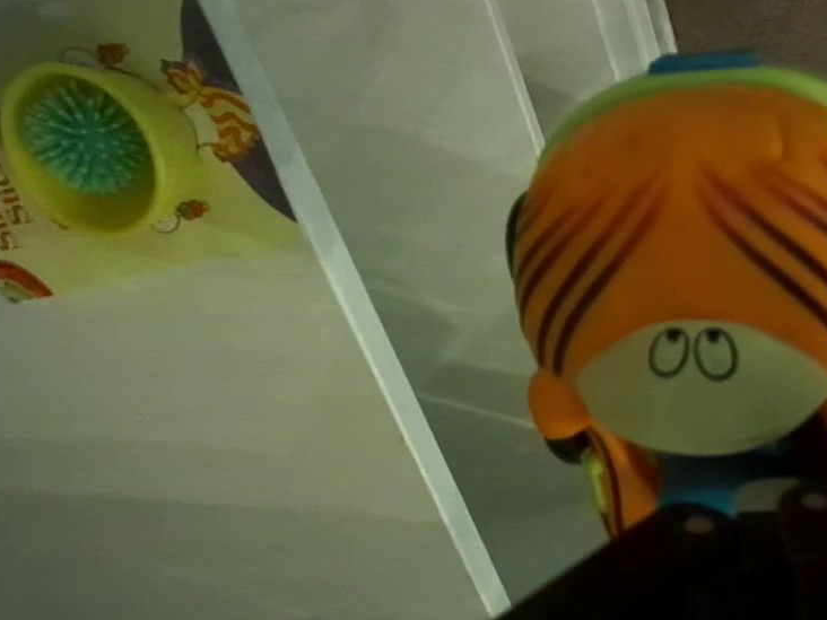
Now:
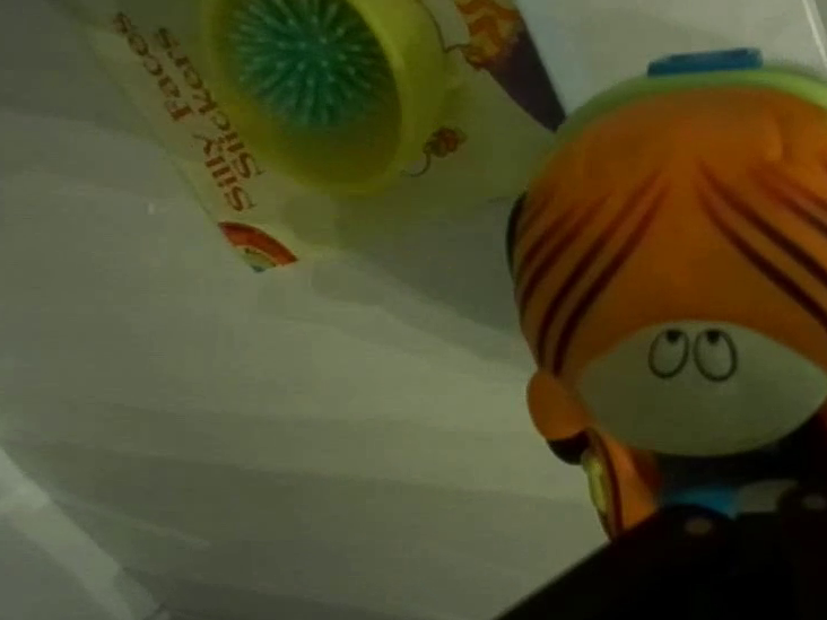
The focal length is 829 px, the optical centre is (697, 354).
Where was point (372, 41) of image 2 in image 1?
[139, 134]
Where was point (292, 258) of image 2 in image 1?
[48, 292]
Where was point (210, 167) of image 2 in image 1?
out of view
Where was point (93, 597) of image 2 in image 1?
out of view
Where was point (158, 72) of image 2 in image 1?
out of view
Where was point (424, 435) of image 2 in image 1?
[154, 451]
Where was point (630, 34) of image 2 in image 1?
[392, 148]
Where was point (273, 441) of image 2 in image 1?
[4, 459]
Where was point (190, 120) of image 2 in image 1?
out of view
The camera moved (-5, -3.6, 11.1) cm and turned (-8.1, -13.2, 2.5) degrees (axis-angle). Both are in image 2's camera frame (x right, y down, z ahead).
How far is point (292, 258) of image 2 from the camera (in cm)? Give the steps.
Same point in image 1: (48, 292)
Lens distortion: small
Without the rotation = (48, 292) rotated by (8.1, 13.2, -2.5) degrees = (301, 210)
Shift in y = 210 - 258 = -48 px
Pixels from centre = 210 - 354 = -144 px
Depth = (focal length * move down - pixels from centre * move ahead) / shift = (829 * (-3.6) - (-144) * 11.1) / (-48) = (-2984.4 - (-1598.4)) / (-48) = -1386 / (-48) = 28.9 cm
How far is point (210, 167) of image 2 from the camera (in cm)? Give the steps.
Same point in image 1: out of view, so can't triangulate
Depth by eye: about 27.3 cm
